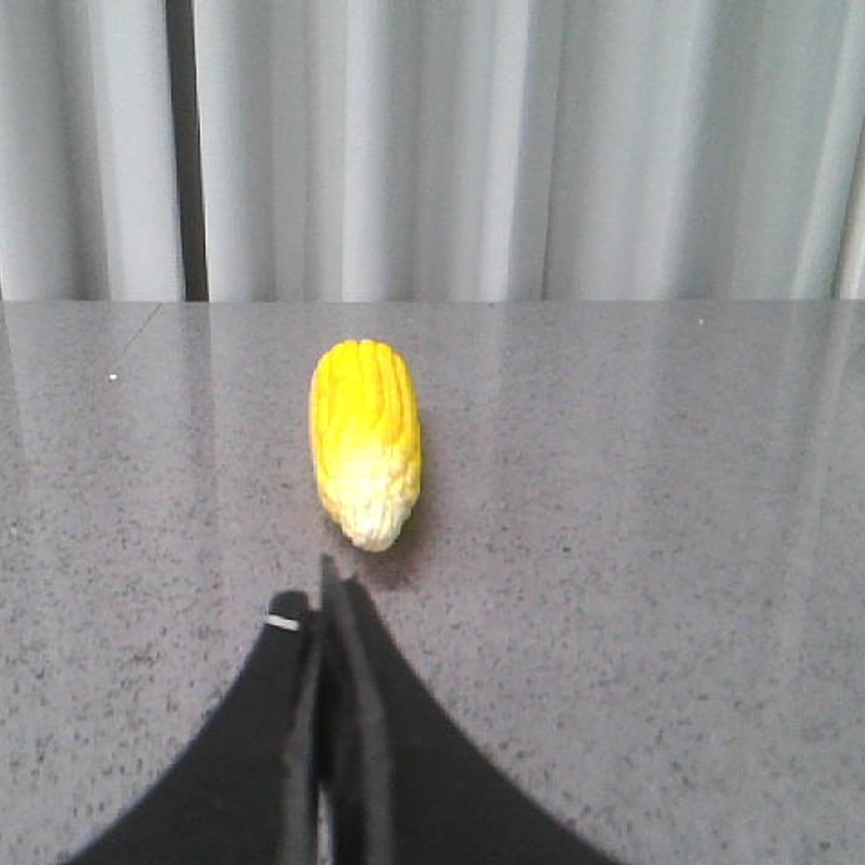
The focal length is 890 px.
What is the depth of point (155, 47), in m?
0.68
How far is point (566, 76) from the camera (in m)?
0.68
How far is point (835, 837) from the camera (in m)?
0.21
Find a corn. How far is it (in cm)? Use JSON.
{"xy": [363, 404], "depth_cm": 37.3}
